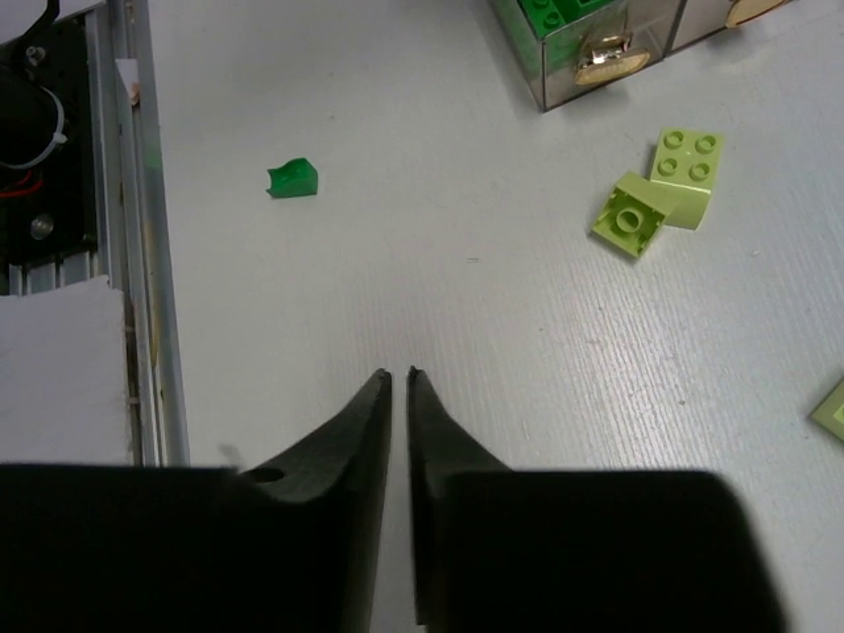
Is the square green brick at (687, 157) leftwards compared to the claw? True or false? false
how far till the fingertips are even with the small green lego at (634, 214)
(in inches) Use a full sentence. The forward offset of the small green lego at (634, 214) from the gripper's fingertips along the approach axis is 5.5 in.
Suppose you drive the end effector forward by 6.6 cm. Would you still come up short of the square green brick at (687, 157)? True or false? true
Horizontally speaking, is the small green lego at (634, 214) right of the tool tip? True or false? true
